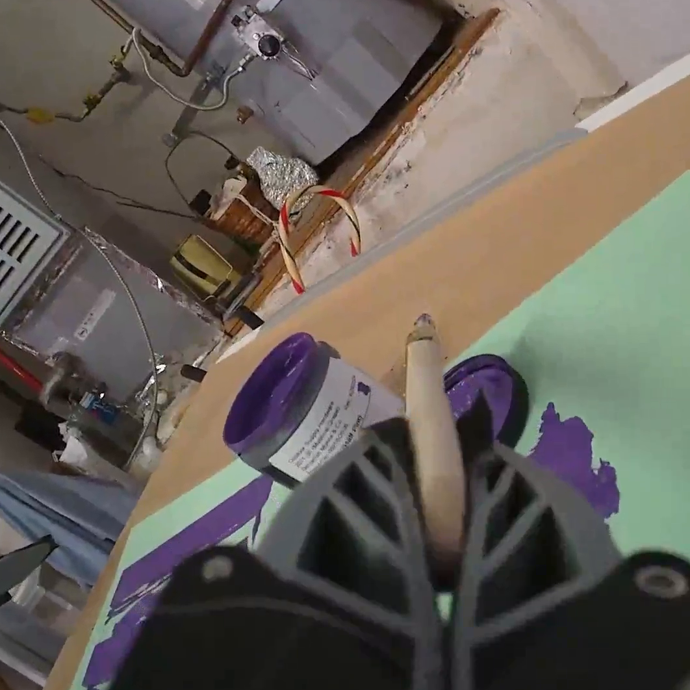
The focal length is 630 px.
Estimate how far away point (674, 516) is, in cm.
19.7
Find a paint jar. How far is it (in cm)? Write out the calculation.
Position in the image: (306, 402)
Endpoints: (268, 475), (349, 363)
Span in pixels = √((349 - 268)² + (475 - 363)²) = 138 px
Physical span ≈ 6.6 cm
Depth = focal length · physical span / span in pixels = 630 · 6.6 / 138 = 30.1 cm
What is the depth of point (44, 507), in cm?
116.9
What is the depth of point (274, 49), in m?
1.56
